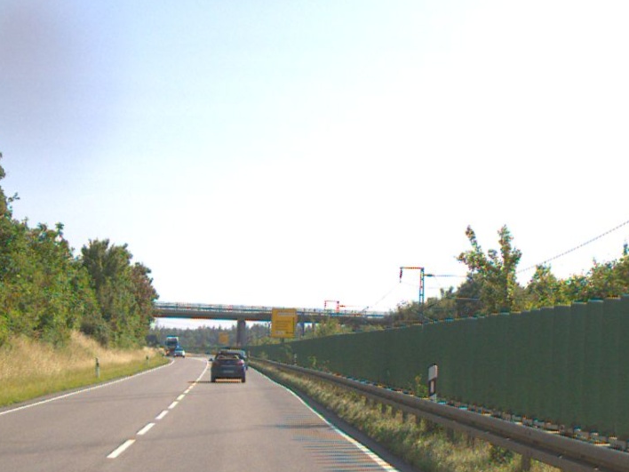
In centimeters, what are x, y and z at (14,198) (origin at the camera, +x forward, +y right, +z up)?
(7256, -1519, 179)

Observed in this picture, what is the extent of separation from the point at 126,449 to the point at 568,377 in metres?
8.98

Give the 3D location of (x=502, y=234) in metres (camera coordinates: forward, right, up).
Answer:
(32.66, 4.25, 0.03)

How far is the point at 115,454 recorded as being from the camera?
67.4 ft

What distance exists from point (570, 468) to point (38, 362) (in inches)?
2259

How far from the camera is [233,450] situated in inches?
853

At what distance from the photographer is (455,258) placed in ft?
106

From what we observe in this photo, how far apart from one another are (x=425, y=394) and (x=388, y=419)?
538 centimetres

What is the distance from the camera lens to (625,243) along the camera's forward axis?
955 inches

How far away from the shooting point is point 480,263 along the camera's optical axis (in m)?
32.1

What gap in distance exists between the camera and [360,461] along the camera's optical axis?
19.6 metres

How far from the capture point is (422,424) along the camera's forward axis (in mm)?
26318

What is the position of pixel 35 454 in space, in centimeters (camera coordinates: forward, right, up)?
(2038, -400, -299)

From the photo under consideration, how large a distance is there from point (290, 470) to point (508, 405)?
2.89m

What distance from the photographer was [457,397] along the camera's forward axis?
21.7m

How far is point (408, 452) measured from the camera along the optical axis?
20.7 meters
